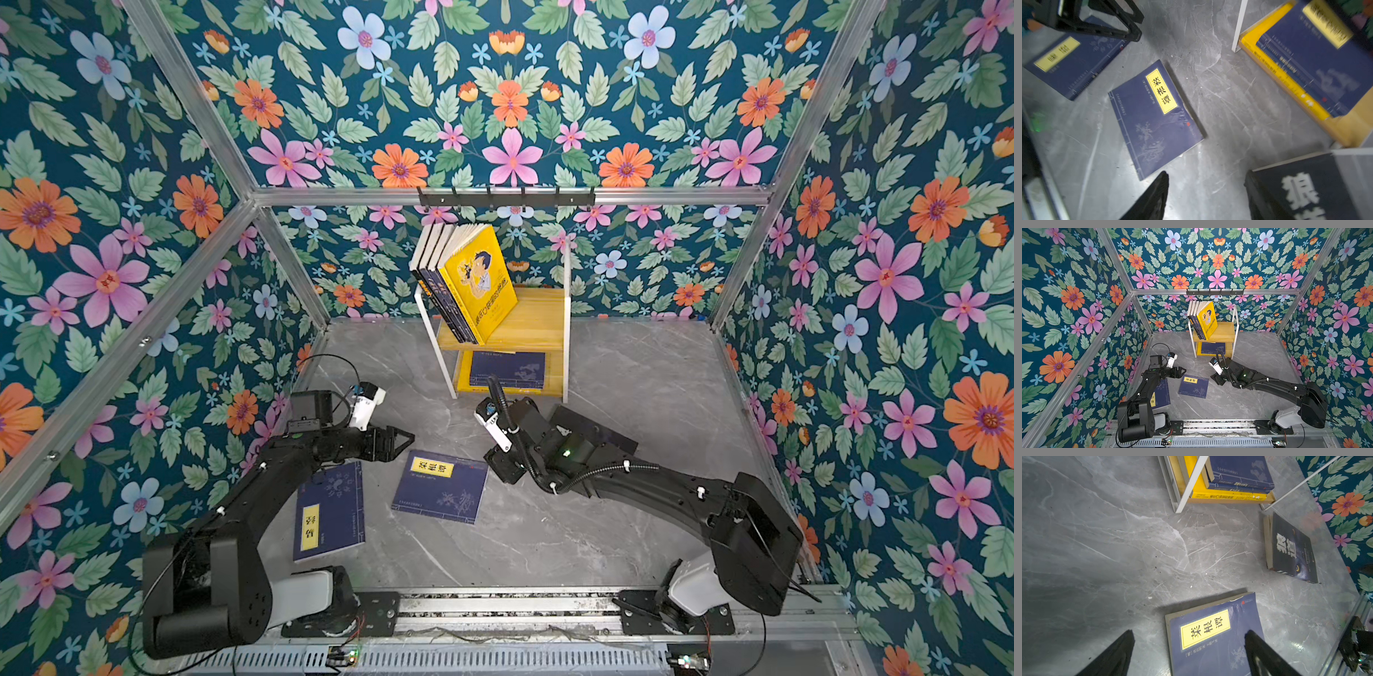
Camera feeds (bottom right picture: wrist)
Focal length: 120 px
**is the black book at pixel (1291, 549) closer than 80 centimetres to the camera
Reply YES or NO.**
YES.

